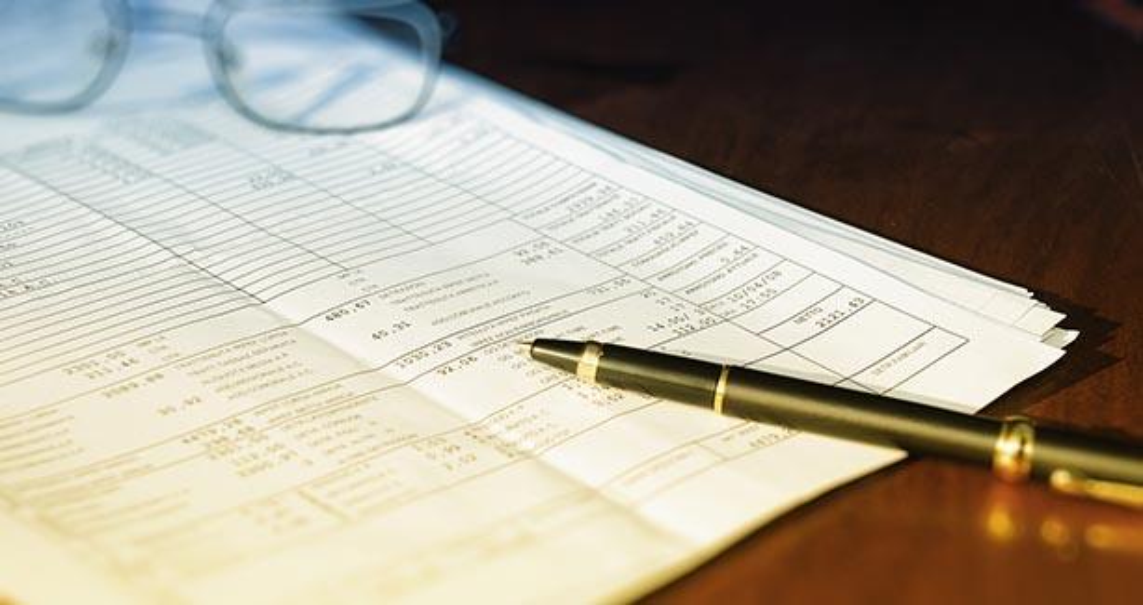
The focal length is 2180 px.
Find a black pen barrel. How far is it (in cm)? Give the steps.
Pixel: (859, 416)
Edge pixels: (726, 389), (995, 442)
Apparent size = sqrt((995 - 726)^2 + (442 - 389)^2) = 274 px
True size ≈ 4.7 cm
Depth = focal length * true size / apparent size = 2180 * 4.7 / 274 = 37.4 cm
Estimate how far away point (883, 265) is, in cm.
44.5
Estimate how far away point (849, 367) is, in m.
0.404
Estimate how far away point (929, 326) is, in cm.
41.7
